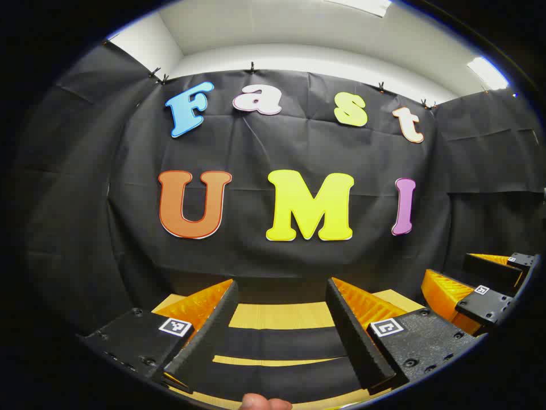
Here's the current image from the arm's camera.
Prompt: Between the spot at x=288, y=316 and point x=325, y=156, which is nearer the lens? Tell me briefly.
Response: The spot at x=288, y=316, by the look of it.

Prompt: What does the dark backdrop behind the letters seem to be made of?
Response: It seems to be made of fabric, as it has creases and folds.

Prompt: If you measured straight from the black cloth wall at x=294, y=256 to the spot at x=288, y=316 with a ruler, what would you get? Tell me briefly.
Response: 10.4 inches or so.

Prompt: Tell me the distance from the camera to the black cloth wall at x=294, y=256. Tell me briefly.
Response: About 26.3 inches from the camera.

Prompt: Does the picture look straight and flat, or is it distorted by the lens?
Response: It has a strong fisheye distortion, with a rounded view and dark corners.

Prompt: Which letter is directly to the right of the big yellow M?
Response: A purple letter I is to the right of the M.

